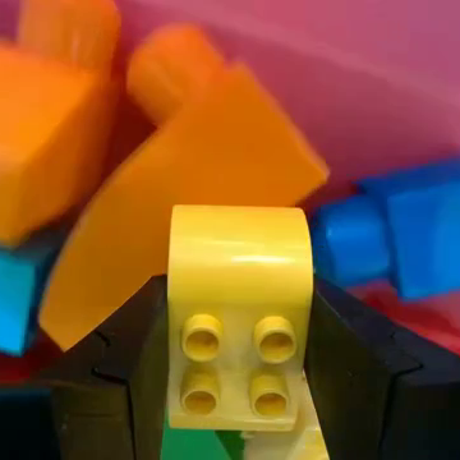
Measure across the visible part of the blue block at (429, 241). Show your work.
Real span: about 3.9 cm
Opposite edges: (413, 169), (440, 292)
Span in the image = sqrt((440 - 413)^2 + (292 - 169)^2) = 126 px
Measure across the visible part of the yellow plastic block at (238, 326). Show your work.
Real span: about 5.2 cm
Opposite edges: (236, 428), (241, 207)
Span in the image = sqrt((241 - 236)^2 + (428 - 207)^2) = 221 px
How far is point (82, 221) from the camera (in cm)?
11.7
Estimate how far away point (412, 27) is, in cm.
12.8
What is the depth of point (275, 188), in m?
0.11
